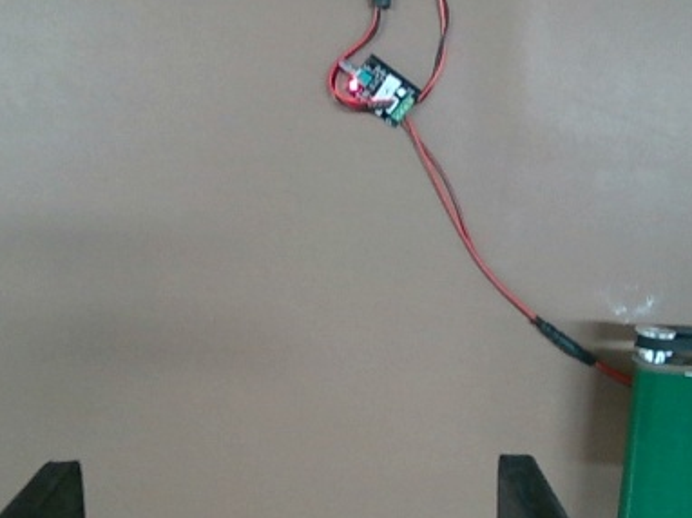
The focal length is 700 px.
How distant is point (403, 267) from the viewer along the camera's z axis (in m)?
0.56

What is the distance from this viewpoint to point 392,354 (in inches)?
22.62

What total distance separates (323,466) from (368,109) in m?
0.29

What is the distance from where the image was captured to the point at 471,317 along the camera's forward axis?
569mm

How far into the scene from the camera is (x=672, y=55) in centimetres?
53.7

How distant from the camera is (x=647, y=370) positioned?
0.51 metres

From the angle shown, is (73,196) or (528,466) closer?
(528,466)

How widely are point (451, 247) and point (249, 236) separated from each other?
162mm

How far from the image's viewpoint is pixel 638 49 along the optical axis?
537mm

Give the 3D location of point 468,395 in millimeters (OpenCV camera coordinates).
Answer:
(99, 110, 579)

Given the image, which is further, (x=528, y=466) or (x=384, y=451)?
(x=384, y=451)

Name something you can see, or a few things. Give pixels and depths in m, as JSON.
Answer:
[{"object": "brown tabletop", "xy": [26, 221], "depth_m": 0.561}]

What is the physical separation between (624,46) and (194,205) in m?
0.36

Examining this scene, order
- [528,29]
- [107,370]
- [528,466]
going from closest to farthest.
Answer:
1. [528,466]
2. [528,29]
3. [107,370]

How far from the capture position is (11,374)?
0.58 meters

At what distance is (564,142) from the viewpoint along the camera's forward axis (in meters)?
0.55

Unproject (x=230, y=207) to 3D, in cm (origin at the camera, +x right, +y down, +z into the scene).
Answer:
(-9.2, -4.2, 55.8)

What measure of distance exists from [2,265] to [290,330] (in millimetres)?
240
